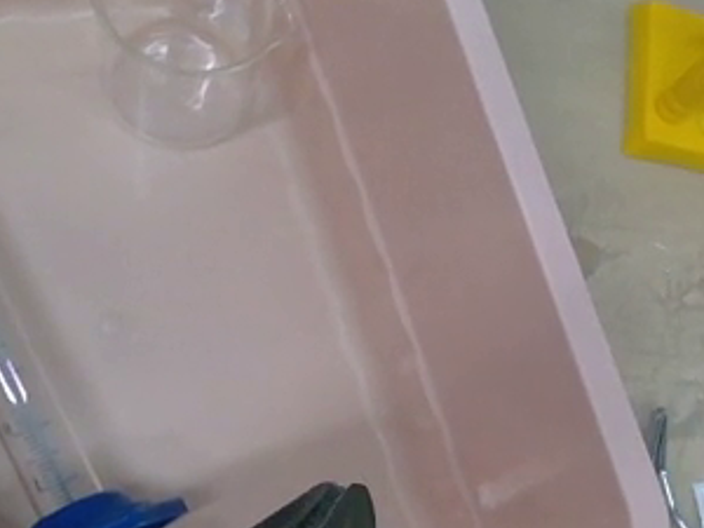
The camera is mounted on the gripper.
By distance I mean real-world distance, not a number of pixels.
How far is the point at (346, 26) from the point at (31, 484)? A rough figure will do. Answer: 0.18 m
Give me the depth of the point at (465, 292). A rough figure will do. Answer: 0.31 m
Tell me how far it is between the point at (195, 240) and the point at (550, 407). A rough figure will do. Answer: 0.17 m
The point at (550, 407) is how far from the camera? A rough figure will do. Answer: 0.28 m
